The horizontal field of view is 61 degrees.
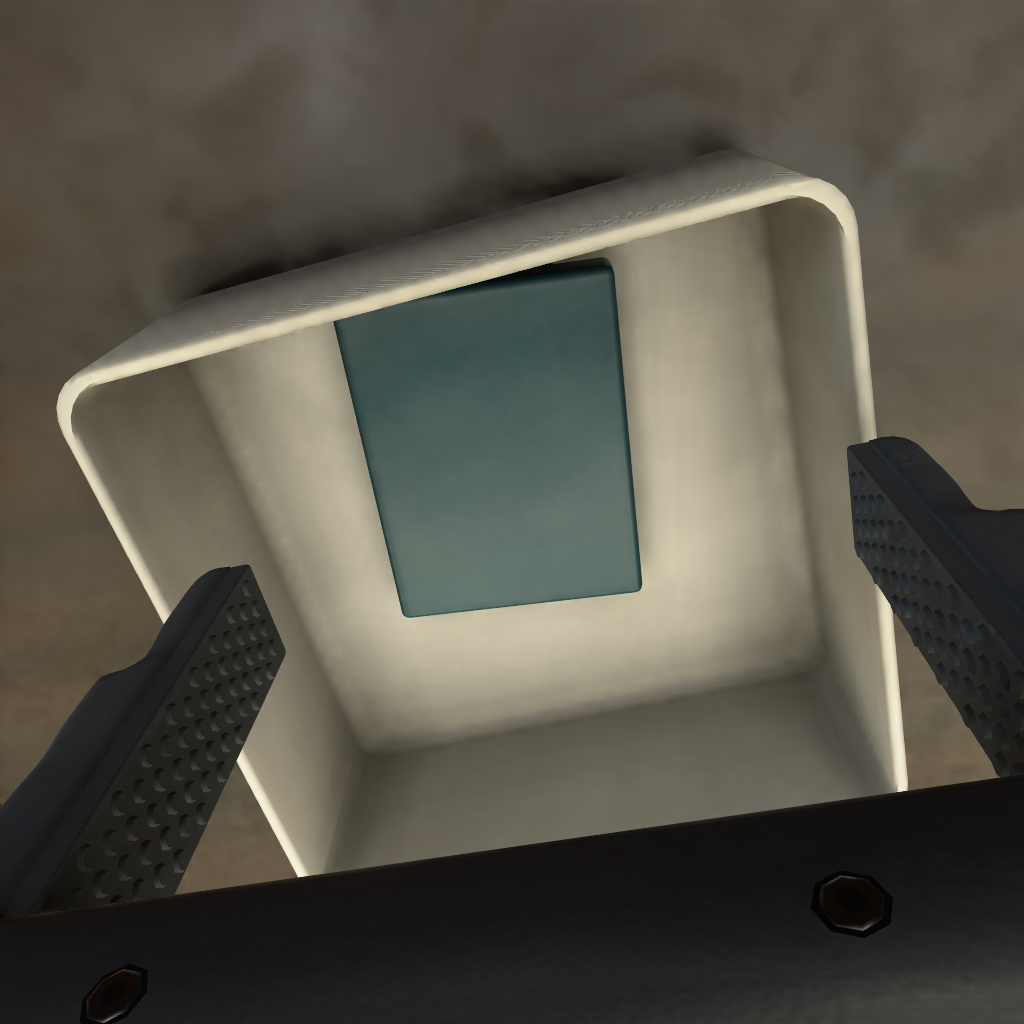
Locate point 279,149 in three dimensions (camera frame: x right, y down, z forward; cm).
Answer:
(-5.0, -7.9, 19.0)

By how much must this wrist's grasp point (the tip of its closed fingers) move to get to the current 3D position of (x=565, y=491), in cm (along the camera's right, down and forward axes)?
(0.7, -1.3, 5.5)

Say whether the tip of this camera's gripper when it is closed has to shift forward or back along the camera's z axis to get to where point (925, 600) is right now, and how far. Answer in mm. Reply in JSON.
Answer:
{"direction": "back", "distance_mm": 37}

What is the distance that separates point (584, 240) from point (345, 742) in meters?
0.163

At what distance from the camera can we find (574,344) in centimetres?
19.2

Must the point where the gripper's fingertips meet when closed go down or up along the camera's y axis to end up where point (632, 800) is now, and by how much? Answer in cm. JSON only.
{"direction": "down", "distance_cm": 6.3}

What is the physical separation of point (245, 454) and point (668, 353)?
10.6 centimetres

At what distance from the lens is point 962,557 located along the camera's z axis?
106 millimetres

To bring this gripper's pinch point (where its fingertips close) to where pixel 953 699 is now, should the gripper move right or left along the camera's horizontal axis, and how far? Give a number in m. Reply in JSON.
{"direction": "right", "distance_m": 0.050}

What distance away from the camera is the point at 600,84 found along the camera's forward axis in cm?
18.3

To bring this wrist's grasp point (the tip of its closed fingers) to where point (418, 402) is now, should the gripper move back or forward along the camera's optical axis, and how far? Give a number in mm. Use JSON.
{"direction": "forward", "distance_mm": 46}

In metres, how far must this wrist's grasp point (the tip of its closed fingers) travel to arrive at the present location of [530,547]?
0.062

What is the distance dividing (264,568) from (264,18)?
0.123 m

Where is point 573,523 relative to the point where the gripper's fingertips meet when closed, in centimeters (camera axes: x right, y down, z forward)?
(0.9, -0.5, 5.9)

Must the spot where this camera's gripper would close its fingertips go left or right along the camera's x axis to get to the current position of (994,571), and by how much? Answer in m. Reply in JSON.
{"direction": "right", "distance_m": 0.050}

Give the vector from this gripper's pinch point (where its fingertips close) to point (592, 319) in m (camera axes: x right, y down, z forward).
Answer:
(0.012, -0.049, 0.037)

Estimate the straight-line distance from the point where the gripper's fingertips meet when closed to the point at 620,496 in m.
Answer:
0.060

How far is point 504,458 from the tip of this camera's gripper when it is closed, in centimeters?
5.6

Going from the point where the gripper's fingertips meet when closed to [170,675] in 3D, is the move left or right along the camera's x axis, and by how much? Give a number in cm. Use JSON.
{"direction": "left", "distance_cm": 5.5}

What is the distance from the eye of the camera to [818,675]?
0.772 ft
